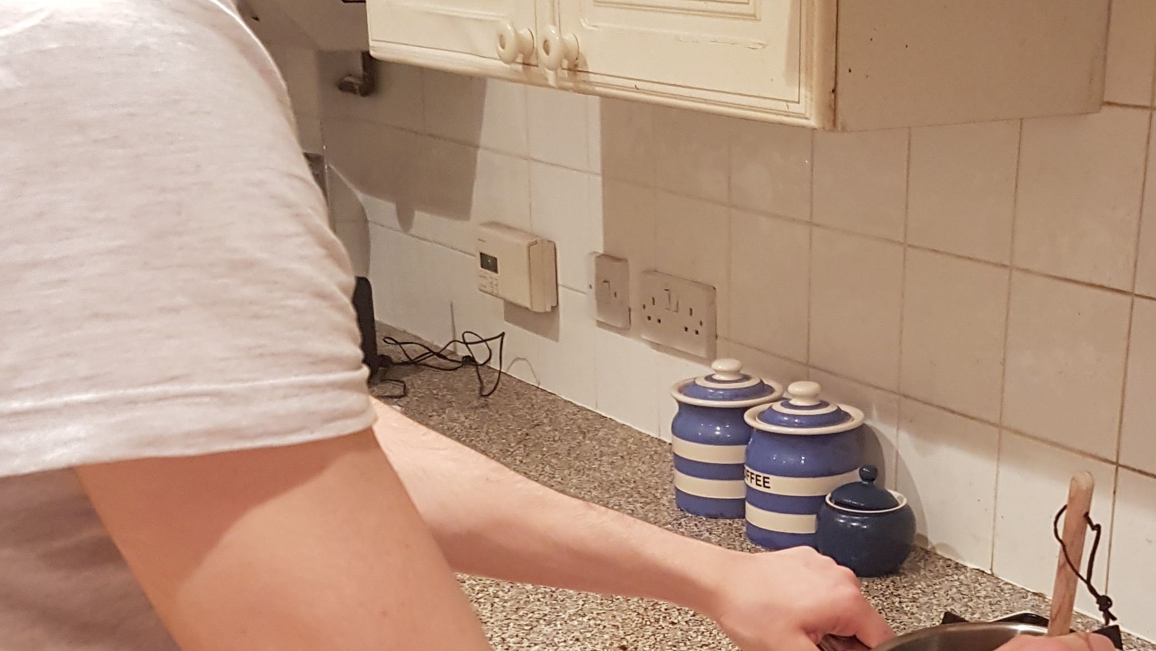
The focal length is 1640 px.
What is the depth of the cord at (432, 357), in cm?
231.9
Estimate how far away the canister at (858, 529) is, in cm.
165.4
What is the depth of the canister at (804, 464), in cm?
173.2
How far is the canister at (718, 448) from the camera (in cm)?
182.7
